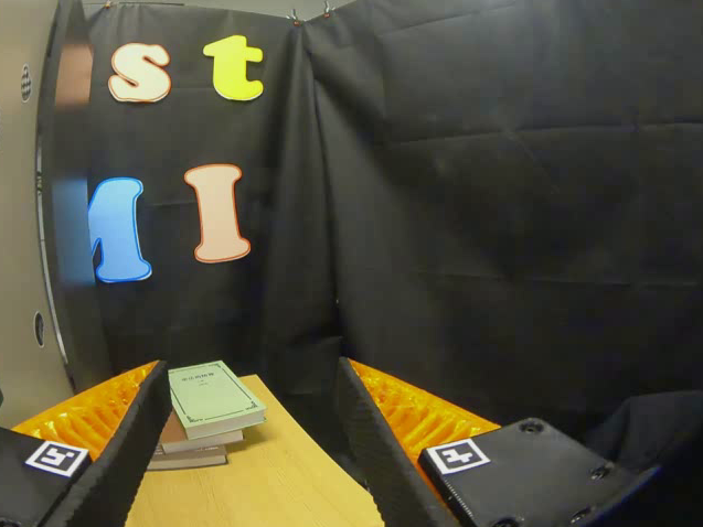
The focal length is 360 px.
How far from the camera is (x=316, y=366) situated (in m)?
1.003

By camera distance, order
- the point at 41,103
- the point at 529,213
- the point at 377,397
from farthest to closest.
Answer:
the point at 529,213 → the point at 41,103 → the point at 377,397

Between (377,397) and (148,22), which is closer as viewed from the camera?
(377,397)

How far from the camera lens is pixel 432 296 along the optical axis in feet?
2.578

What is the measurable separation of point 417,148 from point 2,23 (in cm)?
78.4

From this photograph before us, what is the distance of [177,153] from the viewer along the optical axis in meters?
0.769

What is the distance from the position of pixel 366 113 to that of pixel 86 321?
0.812 meters

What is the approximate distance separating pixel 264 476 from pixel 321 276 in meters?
0.607

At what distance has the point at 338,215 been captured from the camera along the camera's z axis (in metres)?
0.912

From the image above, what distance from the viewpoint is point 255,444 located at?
1.917ft

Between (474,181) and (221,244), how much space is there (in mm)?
634

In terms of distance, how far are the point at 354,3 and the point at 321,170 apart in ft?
1.985

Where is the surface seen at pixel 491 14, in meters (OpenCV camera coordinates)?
(0.382, -0.602, 0.578)

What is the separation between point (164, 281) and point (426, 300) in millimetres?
628

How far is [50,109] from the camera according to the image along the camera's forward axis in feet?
0.808

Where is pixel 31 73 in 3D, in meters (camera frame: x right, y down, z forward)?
(-0.309, -0.216, 0.193)

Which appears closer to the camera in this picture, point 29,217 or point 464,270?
point 29,217

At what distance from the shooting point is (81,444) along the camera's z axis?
0.222 feet

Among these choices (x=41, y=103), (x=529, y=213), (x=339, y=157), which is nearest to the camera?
(x=41, y=103)

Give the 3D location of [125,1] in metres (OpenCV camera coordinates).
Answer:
(-0.607, -0.884, 0.602)

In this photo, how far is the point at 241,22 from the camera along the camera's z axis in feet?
2.736

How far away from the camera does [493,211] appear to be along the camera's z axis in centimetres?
68.3

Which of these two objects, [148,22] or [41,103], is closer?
[41,103]
